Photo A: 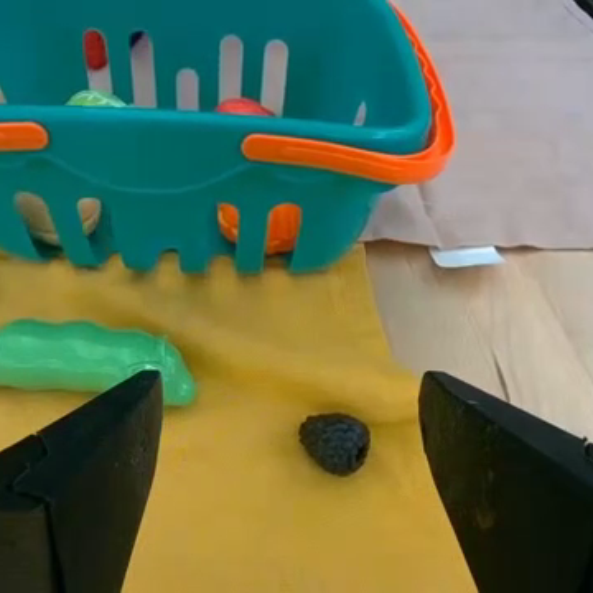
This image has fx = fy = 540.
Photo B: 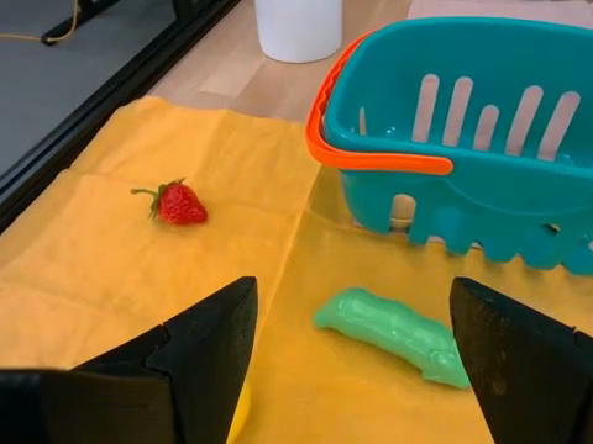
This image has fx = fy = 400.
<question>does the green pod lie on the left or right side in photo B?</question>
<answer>right</answer>
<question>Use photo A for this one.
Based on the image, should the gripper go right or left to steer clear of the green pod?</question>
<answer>right</answer>
